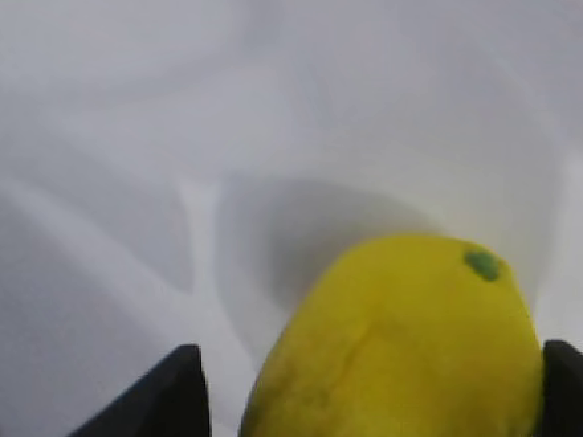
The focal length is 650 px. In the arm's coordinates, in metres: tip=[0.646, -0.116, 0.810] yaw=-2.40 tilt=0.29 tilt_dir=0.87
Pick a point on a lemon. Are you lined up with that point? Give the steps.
Lemon: pixel (395, 400)
Going straight down, the gripper lands at: (367, 387)
Gap right in the picture ≈ 0.009 m
Gap up in the picture ≈ 0.015 m, after correcting for the viewing angle (in raw pixels, the point is below the landing spot)
Picture right, in the arm's axes = (cos(yaw), sin(yaw)) = (cos(-2.40), sin(-2.40)) = (-0.737, -0.675)
Picture up, in the arm's axes = (-sin(yaw), cos(yaw)) = (0.675, -0.737)
Move = gap right × picture right + gap up × picture up = 0.009 × (-0.737, -0.675) + 0.015 × (0.675, -0.737) = (0.003, -0.017) m
New position = tip + move = (0.646, -0.116) + (0.003, -0.017) = (0.649, -0.133) m
Length of the move = √(0.003² + (-0.017)²) = 0.017 m
Lined up (within 0.02 m)? 0.017 < 0.02, so yes
